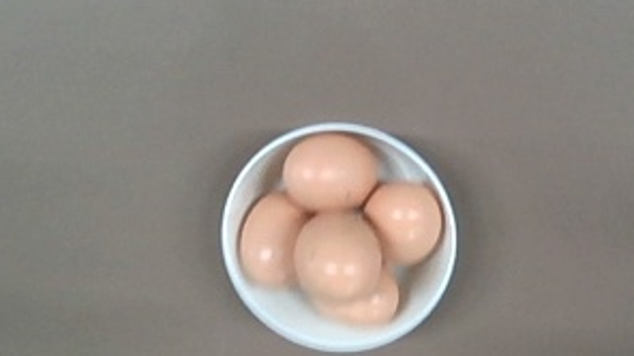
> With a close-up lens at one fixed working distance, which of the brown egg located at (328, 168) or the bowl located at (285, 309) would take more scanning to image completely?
the bowl
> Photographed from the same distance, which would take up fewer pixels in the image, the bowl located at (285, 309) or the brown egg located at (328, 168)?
the brown egg
